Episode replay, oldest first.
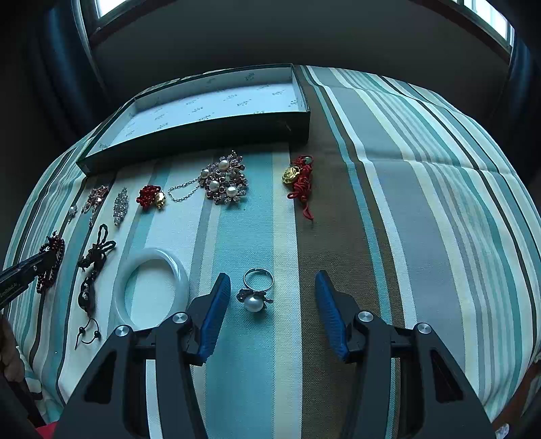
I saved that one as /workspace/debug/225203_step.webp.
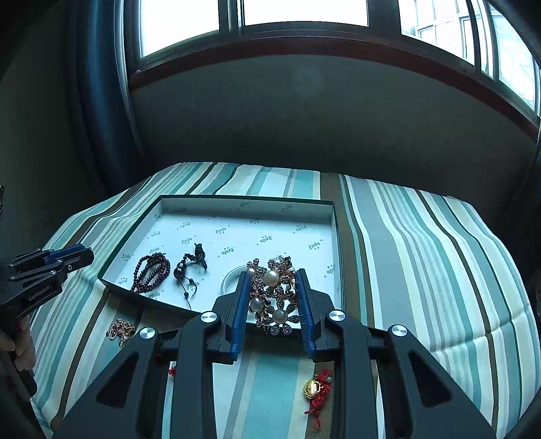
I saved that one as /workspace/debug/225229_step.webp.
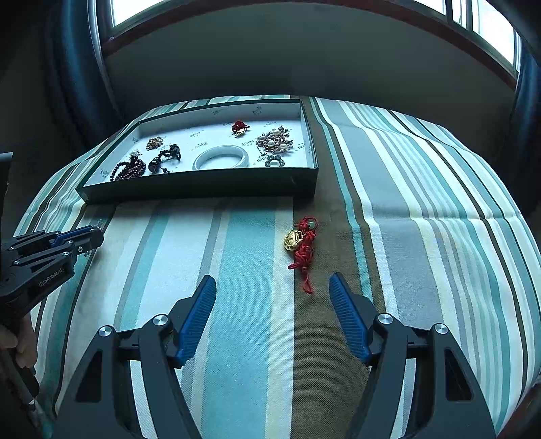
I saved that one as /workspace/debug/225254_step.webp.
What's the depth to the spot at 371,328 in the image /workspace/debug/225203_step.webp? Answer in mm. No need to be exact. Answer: Maybe 68 millimeters.
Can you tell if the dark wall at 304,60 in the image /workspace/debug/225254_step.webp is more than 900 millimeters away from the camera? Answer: no
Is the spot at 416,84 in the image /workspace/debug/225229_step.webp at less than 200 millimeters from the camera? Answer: no
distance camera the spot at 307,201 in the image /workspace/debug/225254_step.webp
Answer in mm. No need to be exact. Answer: Looks like 199 millimeters.
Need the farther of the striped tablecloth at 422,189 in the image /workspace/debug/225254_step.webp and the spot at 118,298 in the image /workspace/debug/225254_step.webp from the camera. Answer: The striped tablecloth at 422,189 in the image /workspace/debug/225254_step.webp is deeper.
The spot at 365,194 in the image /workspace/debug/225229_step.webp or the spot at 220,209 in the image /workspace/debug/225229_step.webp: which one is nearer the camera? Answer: It looks like the spot at 220,209 in the image /workspace/debug/225229_step.webp is nearer.
